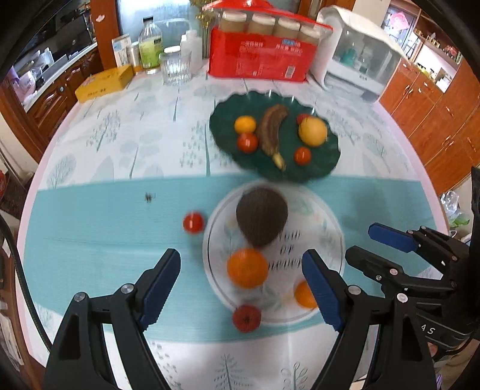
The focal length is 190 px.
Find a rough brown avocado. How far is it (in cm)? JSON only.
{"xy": [262, 210], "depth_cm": 19.5}
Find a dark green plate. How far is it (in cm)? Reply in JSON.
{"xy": [254, 103], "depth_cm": 34.4}
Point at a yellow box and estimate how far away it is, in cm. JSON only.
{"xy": [107, 82], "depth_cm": 33.2}
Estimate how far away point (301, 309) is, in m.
0.198
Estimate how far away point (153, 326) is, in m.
0.170
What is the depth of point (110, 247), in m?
0.205
